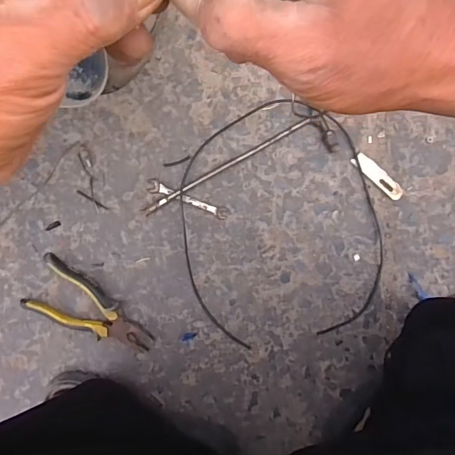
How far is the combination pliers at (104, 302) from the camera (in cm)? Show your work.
Edges: (45, 254), (149, 349)
True size across the line of sight: about 20.2 cm
Size in pixels = sqrt((149 - 45)^2 + (349 - 254)^2) = 141 px
Focal length: about 440 px
Depth = focal length * true size / size in pixels = 440 * 20.2 / 141 = 63.0 cm
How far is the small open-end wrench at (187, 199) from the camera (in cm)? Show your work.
Edges: (149, 192), (225, 208)
True size across the line of sight: about 11.1 cm
Size in pixels = sqrt((225 - 149)^2 + (208 - 192)^2) = 78 px
Depth = focal length * true size / size in pixels = 440 * 11.1 / 78 = 62.6 cm
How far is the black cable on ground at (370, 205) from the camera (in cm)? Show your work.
Edges: (249, 110), (249, 350)
True size across the line of sight: about 33.6 cm
Size in pixels = 350 - 110 = 240 px
Depth = focal length * true size / size in pixels = 440 * 33.6 / 240 = 61.6 cm
